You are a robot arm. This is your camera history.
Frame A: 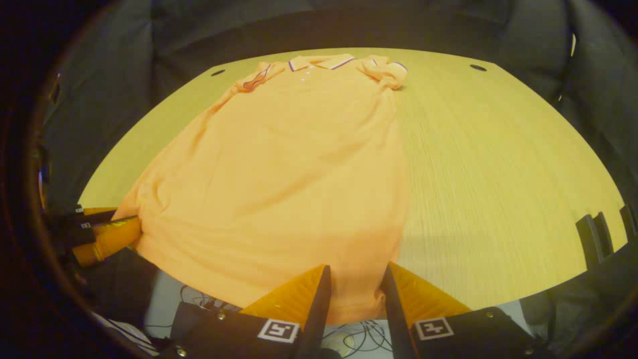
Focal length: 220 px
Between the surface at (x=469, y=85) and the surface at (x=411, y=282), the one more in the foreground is the surface at (x=411, y=282).
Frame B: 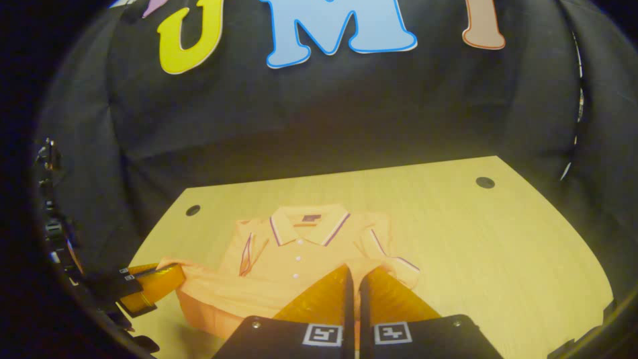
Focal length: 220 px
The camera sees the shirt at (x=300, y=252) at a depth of 380 millimeters.
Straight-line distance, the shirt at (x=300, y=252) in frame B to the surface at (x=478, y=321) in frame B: 334 millimeters.
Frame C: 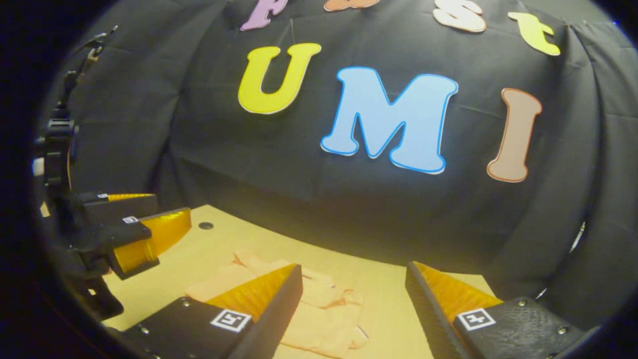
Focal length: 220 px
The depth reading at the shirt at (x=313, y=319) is 352 millimeters.
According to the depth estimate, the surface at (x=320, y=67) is 577 millimeters from the camera.
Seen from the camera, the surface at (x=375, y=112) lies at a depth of 527 millimeters.
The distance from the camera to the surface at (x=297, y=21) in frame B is 355 millimeters.
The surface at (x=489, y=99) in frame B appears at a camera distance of 404 millimeters.
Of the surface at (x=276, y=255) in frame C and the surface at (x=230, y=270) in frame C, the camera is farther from the surface at (x=276, y=255) in frame C.
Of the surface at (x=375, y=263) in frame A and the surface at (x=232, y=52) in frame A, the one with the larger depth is the surface at (x=232, y=52) in frame A.
